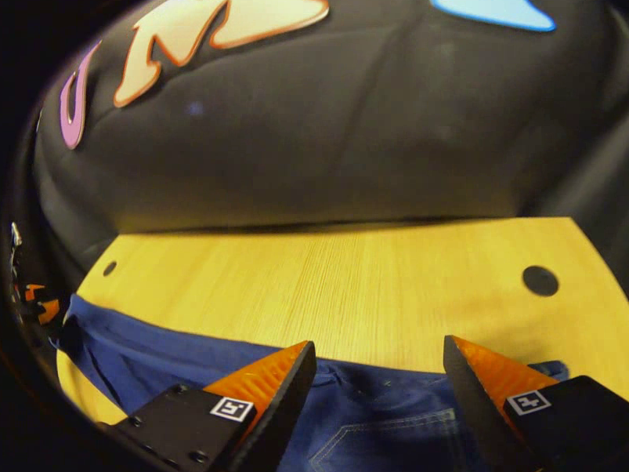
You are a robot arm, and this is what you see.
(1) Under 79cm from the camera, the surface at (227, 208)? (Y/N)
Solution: Y
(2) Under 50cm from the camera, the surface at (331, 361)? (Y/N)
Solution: Y
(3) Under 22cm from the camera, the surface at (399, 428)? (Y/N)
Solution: Y
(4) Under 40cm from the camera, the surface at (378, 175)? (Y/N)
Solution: Y
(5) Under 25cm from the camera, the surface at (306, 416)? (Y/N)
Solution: Y
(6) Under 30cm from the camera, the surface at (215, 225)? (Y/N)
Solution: N
